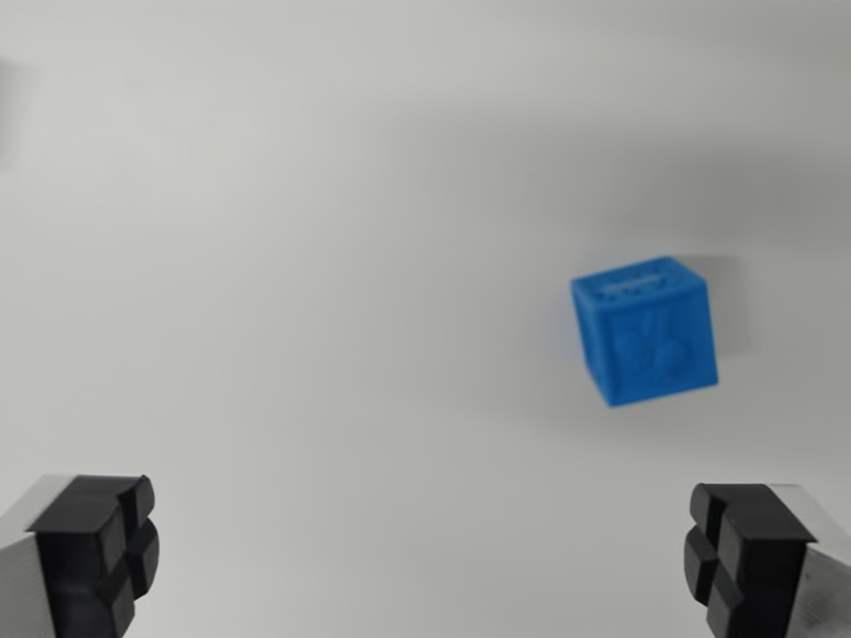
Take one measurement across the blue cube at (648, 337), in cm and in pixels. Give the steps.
Actual span ~ 7.1 cm
Edge pixels: (633, 265), (661, 394)
Span in pixels = sqrt((661 - 633)**2 + (394 - 265)**2) = 132 px
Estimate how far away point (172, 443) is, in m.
0.396
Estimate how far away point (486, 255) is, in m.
0.365
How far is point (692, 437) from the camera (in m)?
0.399
